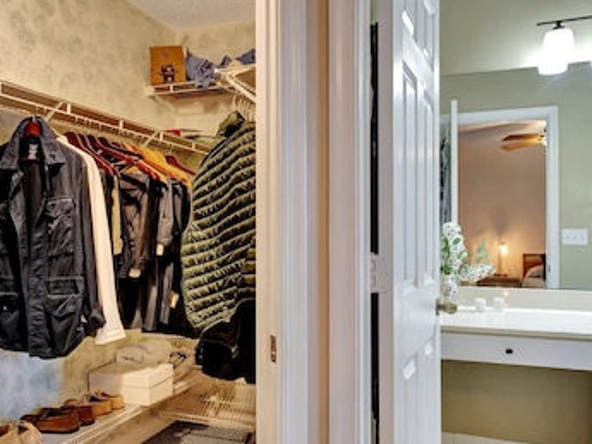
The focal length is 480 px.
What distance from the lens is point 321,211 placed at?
3.66 ft

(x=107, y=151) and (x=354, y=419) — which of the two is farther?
(x=107, y=151)

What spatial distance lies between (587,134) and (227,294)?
1.99m

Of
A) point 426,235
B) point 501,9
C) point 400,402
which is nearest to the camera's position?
point 400,402

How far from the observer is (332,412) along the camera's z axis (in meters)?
1.09

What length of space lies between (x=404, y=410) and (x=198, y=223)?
0.88 metres

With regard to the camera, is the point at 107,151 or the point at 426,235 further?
the point at 107,151

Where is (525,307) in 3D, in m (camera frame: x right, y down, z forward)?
(1.19, 0.45, 2.52)

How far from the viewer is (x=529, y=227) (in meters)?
2.50

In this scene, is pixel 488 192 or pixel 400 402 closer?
pixel 400 402

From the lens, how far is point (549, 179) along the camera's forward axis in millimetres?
2456

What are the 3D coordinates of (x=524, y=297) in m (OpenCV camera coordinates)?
(1.18, 0.39, 2.52)

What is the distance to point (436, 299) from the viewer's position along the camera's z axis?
1.76 metres

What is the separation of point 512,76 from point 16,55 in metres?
2.40

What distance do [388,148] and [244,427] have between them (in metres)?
2.08

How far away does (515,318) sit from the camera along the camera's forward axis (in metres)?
2.33

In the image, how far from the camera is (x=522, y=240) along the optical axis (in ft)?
8.23

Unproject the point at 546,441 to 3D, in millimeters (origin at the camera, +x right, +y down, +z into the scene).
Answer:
(1242, 1091, 2410)

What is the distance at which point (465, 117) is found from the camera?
8.63 ft

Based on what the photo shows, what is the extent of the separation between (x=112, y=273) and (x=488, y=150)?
1.98 metres

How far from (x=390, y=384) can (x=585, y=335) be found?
1.19 metres

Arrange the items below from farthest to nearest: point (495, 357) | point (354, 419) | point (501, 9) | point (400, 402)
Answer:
point (501, 9)
point (495, 357)
point (400, 402)
point (354, 419)

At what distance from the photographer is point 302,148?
1050 millimetres
